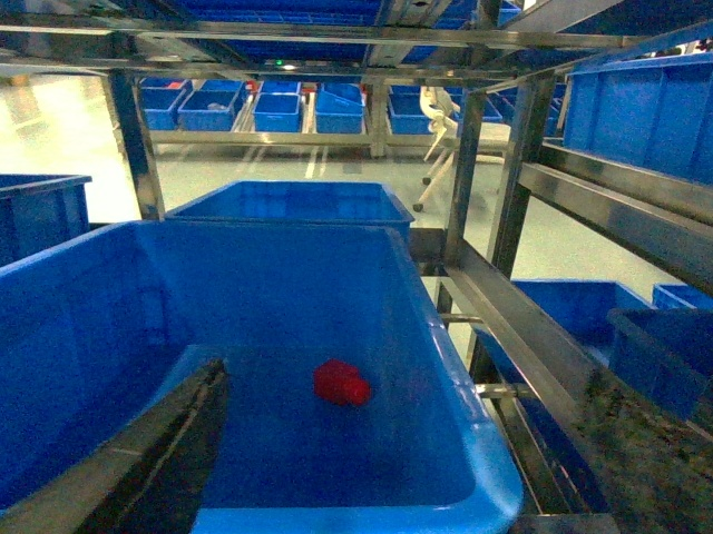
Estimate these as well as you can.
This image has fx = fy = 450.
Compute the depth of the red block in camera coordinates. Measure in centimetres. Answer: ~46 centimetres
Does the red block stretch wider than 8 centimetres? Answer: nope
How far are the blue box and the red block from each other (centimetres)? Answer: ~31 centimetres
